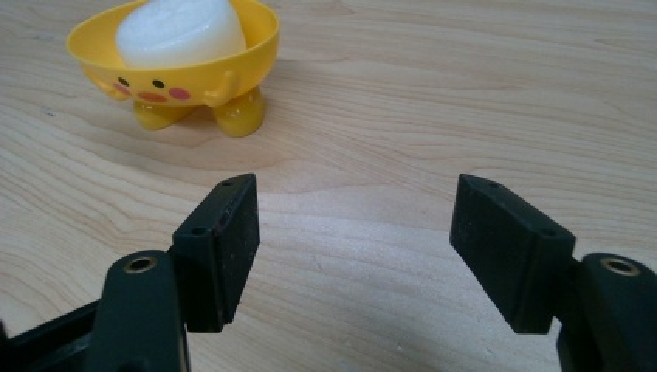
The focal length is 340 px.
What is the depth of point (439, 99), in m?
0.21
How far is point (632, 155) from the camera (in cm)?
16.9
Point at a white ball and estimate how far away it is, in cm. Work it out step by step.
Pixel: (177, 33)
Edge pixels: (116, 34), (242, 34)
Span in pixels = 242 - 116 = 126 px
Actual span ≈ 6.4 cm
Depth = focal length · actual span / span in pixels = 340 · 6.4 / 126 = 17.3 cm
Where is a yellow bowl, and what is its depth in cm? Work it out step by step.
Pixel: (216, 82)
Edge pixels: (82, 68), (270, 68)
Span in pixels = 270 - 82 = 188 px
Actual span ≈ 9.8 cm
Depth = focal length · actual span / span in pixels = 340 · 9.8 / 188 = 17.7 cm
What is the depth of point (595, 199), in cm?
15.8
